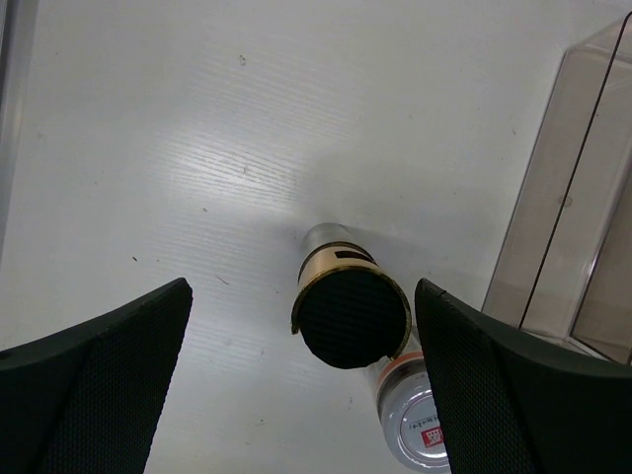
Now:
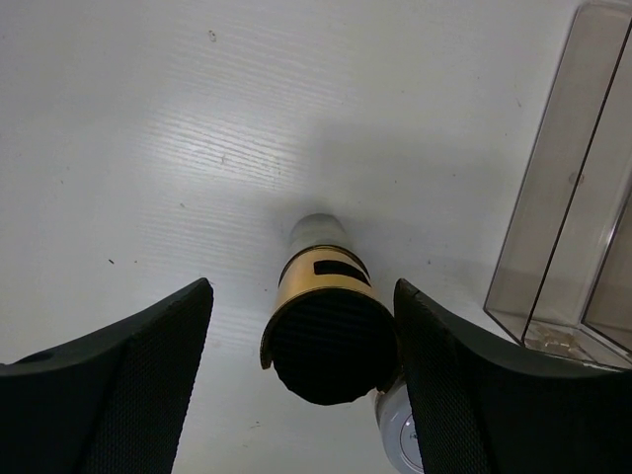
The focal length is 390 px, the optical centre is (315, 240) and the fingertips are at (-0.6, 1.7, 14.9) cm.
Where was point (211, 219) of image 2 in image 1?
[230, 224]
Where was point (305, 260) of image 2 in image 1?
[325, 252]
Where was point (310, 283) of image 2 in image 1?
[334, 263]
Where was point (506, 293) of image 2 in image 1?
[499, 304]
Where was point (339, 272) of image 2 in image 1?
[358, 258]
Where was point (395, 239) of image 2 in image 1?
[399, 250]
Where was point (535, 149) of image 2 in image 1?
[528, 172]
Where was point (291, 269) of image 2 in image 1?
[312, 260]
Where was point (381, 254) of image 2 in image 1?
[387, 262]
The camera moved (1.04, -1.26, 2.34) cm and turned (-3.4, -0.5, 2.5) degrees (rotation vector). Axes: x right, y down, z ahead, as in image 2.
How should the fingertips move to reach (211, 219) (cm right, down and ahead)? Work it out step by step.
Same point in image 1: (230, 224)
Lens distortion: small
Without the rotation = (230, 224) rotated by (3.4, 0.5, -2.5) degrees = (232, 204)
Disparity in x = 232 − 211 = 21 px
Pixels from centre = 232 − 315 = -83 px
Depth = (focal length × move right − pixels from centre × move ahead) ÷ disparity = (390 × 1.04 − (-83) × 2.34) ÷ 21 = (405.6 − (-194.22)) ÷ 21 = 599.82 ÷ 21 = 28.6 cm
Right of the camera = (x − centre x) × depth ÷ focal length = (211 − 315) × 28.6 ÷ 390 = -7.6 cm
Down from the camera = (y − centre y) × depth ÷ focal length = (219 − 240) × 28.6 ÷ 390 = -1.5 cm
From the fingertips = (right, down, depth) − fingertips = (-7.6, -1.5, 28.6) − (-0.6, 1.7, 14.9) = (-7.0, -3.2, 13.7) cm
Between the fingers? no
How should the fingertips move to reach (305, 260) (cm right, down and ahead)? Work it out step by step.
Same point in image 1: (325, 252)
Lens distortion: small
Without the rotation = (325, 252) rotated by (3.4, 0.5, -2.5) degrees = (328, 228)
Disparity in y = 228 − 260 = -32 px
Pixels from centre = 228 − 240 = -12 px
Depth = (focal length × move down − pixels from centre × move ahead) ÷ disparity = (390 × (-1.26) − (-12) × 2.34) ÷ (-32) = (-491.4 − (-28.08)) ÷ (-32) = -463.32 ÷ (-32) = 14.5 cm
Right of the camera = (x − centre x) × depth ÷ focal length = (305 − 315) × 14.5 ÷ 390 = -0.4 cm
Down from the camera = (y − centre y) × depth ÷ focal length = (260 − 240) × 14.5 ÷ 390 = 0.7 cm
From the fingertips = (right, down, depth) − fingertips = (-0.4, 0.7, 14.5) − (-0.6, 1.7, 14.9) = (0.2, -1.0, -0.4) cm
Between the fingers? yes
